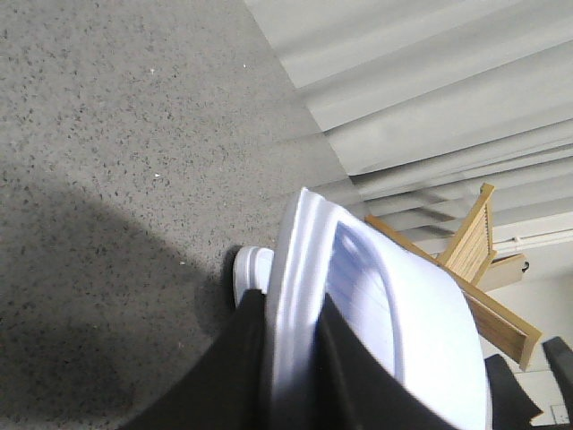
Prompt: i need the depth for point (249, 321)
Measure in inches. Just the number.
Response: 3.7

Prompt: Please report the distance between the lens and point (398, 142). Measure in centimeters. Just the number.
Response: 84.3

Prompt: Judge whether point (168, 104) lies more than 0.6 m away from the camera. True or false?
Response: false

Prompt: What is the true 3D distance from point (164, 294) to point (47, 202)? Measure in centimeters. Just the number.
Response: 9.6

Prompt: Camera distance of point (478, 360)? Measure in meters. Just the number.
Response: 0.157

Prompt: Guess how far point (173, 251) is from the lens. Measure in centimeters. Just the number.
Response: 29.7

